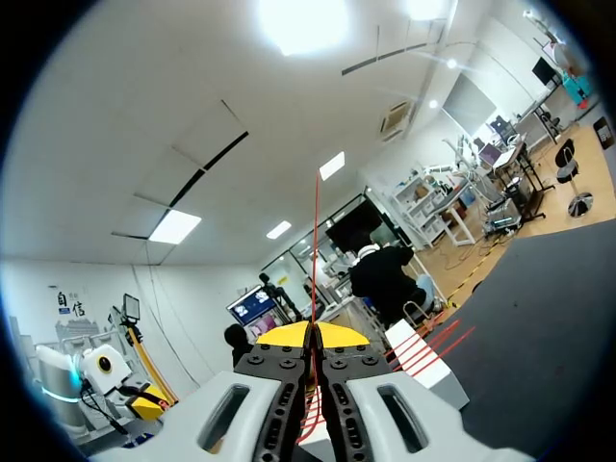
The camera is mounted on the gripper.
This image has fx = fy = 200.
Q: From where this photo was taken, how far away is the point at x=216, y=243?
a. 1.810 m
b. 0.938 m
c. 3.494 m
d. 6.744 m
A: c
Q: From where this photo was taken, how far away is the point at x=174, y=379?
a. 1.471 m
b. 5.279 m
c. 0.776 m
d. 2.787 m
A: a
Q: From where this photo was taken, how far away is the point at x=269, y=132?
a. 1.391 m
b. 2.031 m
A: b
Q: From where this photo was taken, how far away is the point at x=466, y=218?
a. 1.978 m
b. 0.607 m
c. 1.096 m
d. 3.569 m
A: d
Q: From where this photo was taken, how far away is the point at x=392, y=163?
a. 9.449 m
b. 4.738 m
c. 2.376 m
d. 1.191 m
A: b
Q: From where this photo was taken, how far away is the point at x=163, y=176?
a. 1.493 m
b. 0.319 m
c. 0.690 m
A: a
